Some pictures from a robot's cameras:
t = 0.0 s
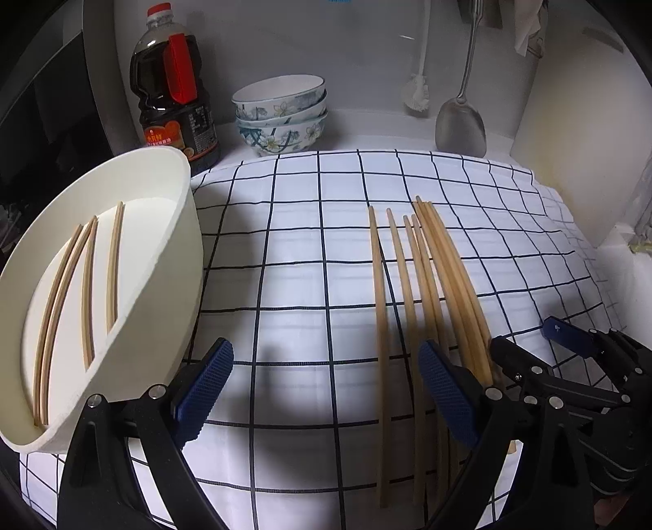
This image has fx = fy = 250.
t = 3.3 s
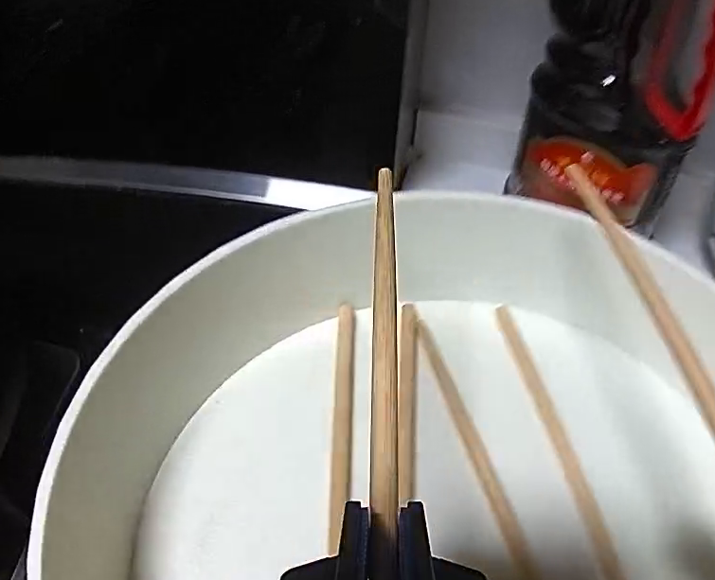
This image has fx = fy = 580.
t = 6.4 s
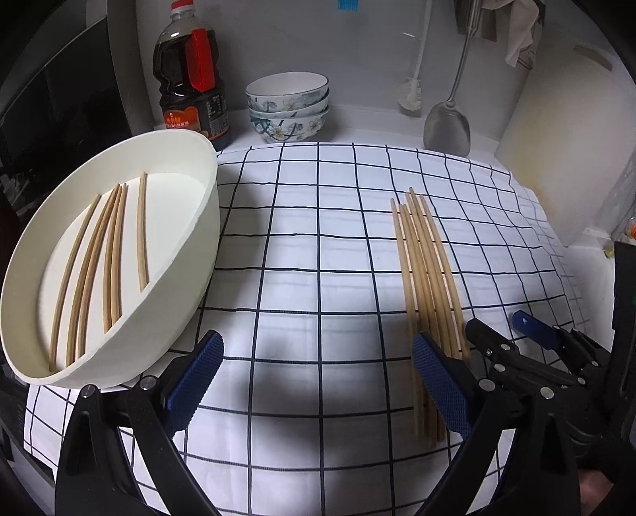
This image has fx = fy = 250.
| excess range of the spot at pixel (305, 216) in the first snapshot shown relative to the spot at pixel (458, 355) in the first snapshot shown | 8.2 centimetres |
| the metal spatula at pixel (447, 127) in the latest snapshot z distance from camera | 30.0 centimetres |
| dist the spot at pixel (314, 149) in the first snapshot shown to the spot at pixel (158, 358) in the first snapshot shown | 31.6 centimetres |
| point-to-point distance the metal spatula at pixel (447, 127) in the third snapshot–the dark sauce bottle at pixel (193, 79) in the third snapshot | 38.0 centimetres |
